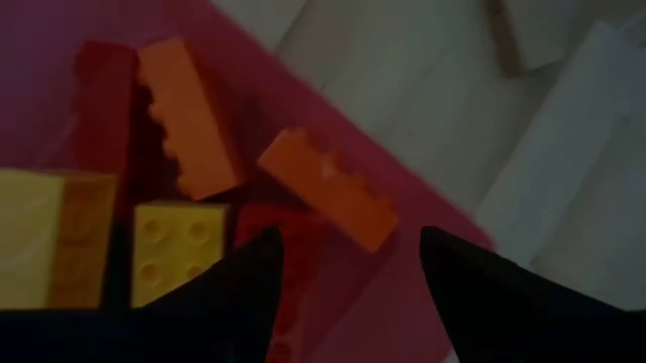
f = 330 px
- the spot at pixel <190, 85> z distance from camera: 130 millimetres
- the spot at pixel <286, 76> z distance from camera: 166 millimetres
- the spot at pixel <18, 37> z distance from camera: 150 millimetres
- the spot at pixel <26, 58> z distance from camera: 151 millimetres
